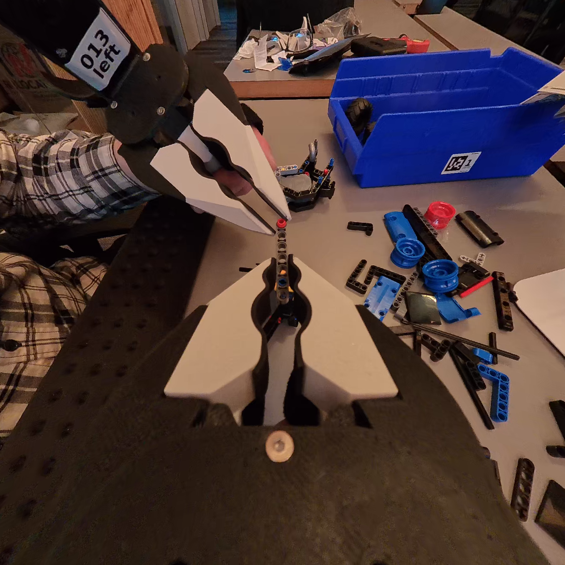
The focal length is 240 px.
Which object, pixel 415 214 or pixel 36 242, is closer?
pixel 415 214

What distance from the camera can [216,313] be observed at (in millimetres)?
90

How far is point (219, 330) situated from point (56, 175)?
1.208 feet

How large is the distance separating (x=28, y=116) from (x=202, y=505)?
3.11m

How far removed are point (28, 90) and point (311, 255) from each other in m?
3.10

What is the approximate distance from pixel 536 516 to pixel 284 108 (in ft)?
2.22

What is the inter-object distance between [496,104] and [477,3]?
5947 millimetres

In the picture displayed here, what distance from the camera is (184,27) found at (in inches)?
131.87

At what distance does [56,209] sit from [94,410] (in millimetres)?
288

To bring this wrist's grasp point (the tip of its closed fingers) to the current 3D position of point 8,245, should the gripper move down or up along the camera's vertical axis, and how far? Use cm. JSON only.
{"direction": "up", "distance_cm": 4.6}

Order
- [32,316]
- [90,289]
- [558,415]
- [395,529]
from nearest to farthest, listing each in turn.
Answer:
1. [395,529]
2. [558,415]
3. [32,316]
4. [90,289]

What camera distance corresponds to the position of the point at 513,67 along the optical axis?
0.38m

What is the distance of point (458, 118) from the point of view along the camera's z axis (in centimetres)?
27.6

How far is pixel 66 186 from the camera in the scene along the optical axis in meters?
0.30

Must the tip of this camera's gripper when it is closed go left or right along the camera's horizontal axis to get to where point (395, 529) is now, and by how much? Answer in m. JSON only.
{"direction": "right", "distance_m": 0.018}

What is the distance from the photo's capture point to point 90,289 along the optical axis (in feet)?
1.21

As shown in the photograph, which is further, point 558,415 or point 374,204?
point 374,204

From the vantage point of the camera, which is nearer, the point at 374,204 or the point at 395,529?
the point at 395,529

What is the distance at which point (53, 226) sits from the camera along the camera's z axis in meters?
0.35

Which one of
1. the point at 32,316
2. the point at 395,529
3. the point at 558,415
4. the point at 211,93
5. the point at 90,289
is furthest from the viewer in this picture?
the point at 90,289

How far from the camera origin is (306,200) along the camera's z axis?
1.059ft

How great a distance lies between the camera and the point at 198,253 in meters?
0.29

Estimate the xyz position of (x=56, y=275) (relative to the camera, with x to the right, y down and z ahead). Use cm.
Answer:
(-29.2, -0.9, 30.6)

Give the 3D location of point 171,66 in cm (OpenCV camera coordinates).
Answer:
(-7.5, -14.7, 16.1)

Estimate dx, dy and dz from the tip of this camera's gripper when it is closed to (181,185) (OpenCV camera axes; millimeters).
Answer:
(-70, -51, 9)

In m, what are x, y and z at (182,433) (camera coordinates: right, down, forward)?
(-0.022, 0.033, 0.051)

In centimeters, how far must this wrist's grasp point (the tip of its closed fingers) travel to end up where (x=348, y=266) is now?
14.8
